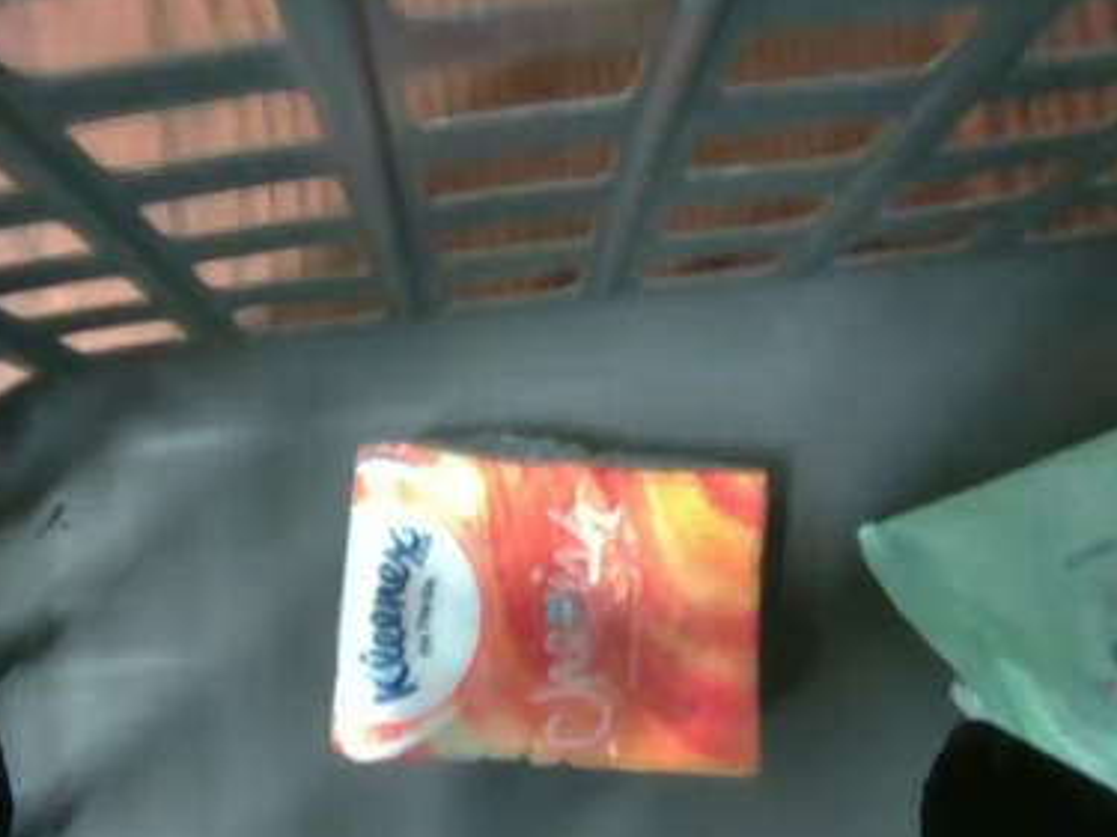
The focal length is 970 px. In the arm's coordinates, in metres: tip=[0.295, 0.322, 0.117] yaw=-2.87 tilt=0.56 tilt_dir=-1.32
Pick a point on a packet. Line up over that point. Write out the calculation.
Packet: at (549, 594)
Going straight down, the gripper lands at: (450, 675)
Offset right in the image ≈ 0.017 m
Offset up in the image ≈ 0.013 m
Image right, in the arm's axes = (cos(yaw), sin(yaw)) = (cos(-2.87), sin(-2.87)) = (-0.963, -0.268)
Image up, in the arm's axes = (-sin(yaw), cos(yaw)) = (0.268, -0.963)
Move = offset right × image right + offset up × image up = 0.017 × (-0.963, -0.268) + 0.013 × (0.268, -0.963) = (-0.013, -0.017) m
New position = tip + move = (0.295, 0.322) + (-0.013, -0.017) = (0.282, 0.305) m
Length of the move = √((-0.013)² + (-0.017)²) = 0.021 m
Lined up to begin with (within 0.02 m)? 0.021 ≥ 0.02, so no
